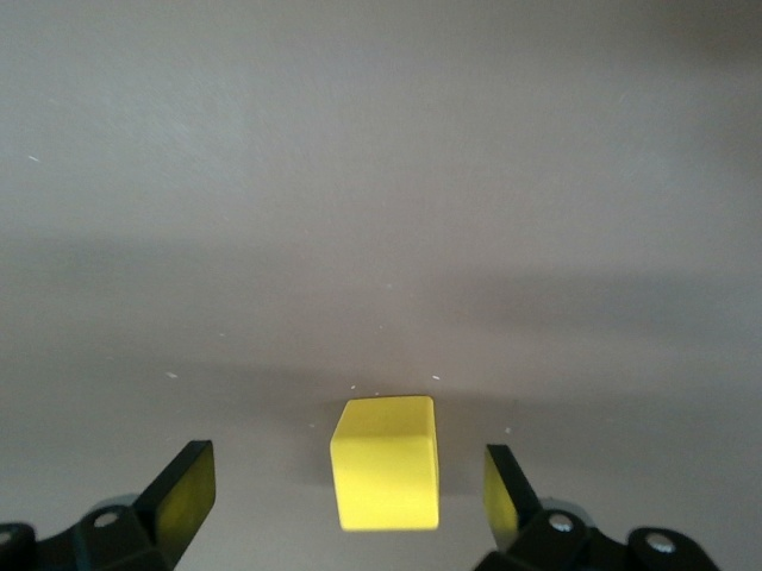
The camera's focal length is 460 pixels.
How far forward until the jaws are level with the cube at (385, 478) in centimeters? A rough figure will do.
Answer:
~5 cm
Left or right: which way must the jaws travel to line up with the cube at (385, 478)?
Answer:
right
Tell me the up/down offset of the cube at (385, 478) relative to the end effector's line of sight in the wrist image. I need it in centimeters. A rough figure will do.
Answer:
down by 4 cm
